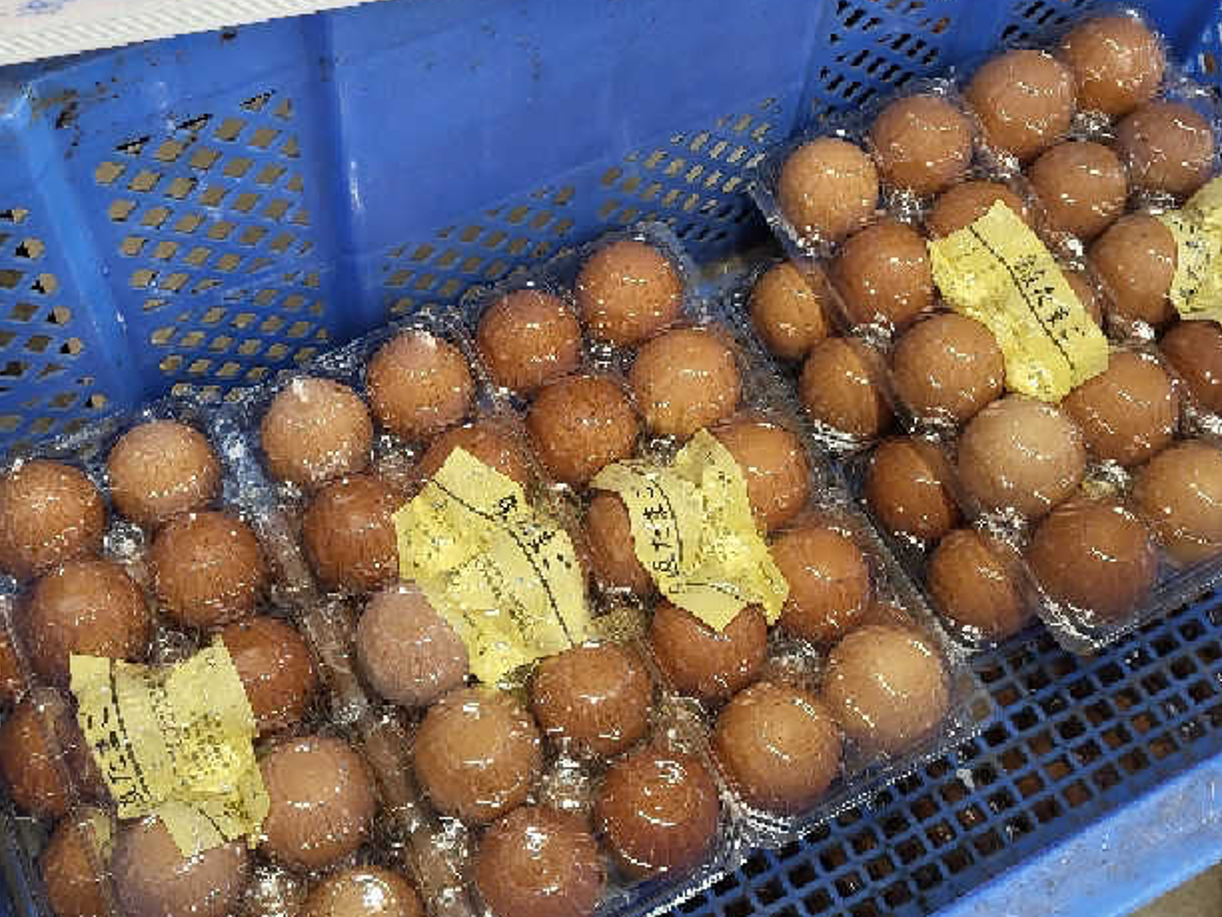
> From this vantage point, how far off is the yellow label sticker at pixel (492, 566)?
about 75.0 cm
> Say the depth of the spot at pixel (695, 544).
about 75.7 cm
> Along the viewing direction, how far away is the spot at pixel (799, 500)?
about 78.5 cm
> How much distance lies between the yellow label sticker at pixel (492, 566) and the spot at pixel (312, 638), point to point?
about 7.1 cm
